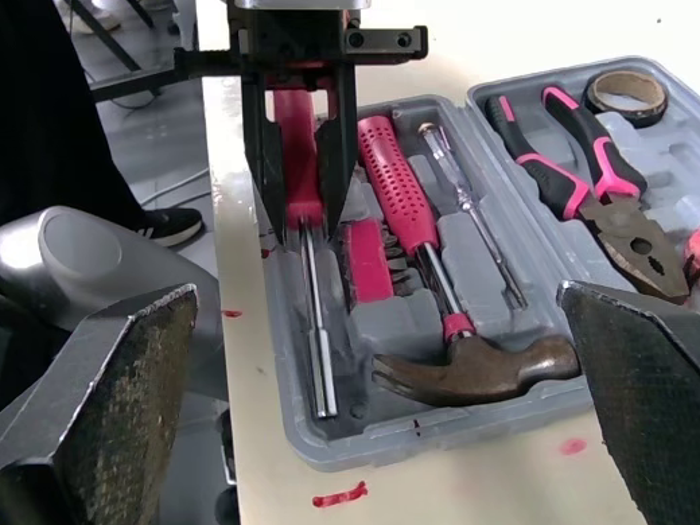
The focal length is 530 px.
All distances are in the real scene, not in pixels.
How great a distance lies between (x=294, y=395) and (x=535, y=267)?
112 mm

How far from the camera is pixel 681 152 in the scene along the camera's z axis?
272mm

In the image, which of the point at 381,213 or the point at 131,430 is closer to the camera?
the point at 131,430

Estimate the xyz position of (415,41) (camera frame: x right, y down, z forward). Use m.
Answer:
(0.025, -0.087, 0.208)

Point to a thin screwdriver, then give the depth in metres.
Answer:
[465,198], 0.257 metres

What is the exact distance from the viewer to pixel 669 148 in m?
0.275

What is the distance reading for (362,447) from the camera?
0.580 ft

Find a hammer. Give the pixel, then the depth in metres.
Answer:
[416,234], 0.240 metres

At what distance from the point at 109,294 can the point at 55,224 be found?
0.058 meters

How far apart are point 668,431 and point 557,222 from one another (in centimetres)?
17.9

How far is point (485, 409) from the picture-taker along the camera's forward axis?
0.599 feet

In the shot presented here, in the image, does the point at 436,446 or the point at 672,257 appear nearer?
the point at 436,446

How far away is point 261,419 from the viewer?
0.663 ft

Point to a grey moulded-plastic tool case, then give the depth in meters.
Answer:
[435, 427], 0.179 meters

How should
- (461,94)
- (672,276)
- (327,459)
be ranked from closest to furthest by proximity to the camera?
1. (327,459)
2. (672,276)
3. (461,94)

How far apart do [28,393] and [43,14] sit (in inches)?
37.57

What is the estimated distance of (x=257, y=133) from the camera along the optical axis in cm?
21.3

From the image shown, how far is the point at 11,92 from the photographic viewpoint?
782 millimetres

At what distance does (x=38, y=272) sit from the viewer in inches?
12.88

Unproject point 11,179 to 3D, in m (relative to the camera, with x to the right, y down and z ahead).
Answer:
(-0.545, -0.133, 0.817)
